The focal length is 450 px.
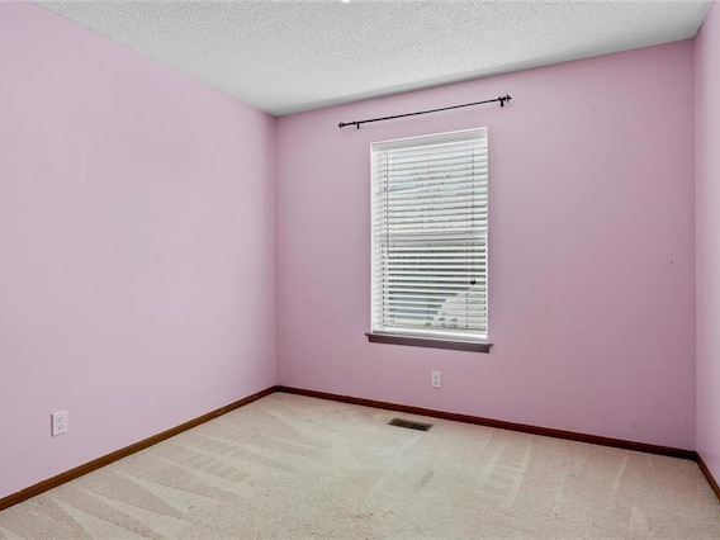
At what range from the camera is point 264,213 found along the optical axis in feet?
13.4

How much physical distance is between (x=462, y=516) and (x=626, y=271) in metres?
1.84

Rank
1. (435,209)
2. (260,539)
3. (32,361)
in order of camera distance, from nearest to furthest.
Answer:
1. (260,539)
2. (32,361)
3. (435,209)

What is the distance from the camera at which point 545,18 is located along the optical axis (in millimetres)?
2492

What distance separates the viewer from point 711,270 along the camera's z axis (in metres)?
2.45

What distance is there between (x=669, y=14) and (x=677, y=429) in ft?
7.83

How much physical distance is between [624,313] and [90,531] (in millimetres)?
3146

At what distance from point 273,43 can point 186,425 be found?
265cm

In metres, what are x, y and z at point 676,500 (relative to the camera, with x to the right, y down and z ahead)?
(1.58, 1.15, 2.29)

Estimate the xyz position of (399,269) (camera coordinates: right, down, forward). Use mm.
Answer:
(326, -5, 3733)

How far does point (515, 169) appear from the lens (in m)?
3.22

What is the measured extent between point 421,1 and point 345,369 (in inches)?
109

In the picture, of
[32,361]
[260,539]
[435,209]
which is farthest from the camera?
[435,209]

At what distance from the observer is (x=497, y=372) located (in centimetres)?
330

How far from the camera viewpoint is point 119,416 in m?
2.79

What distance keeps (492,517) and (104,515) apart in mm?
1821

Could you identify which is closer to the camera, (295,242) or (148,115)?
(148,115)

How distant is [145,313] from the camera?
2.95 m

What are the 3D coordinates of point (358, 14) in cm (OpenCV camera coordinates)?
(-1, -137, 243)

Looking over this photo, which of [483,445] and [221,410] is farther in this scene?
[221,410]

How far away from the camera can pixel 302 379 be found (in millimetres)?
4105

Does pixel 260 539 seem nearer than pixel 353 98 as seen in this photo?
Yes

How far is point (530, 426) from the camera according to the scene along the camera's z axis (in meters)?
3.18
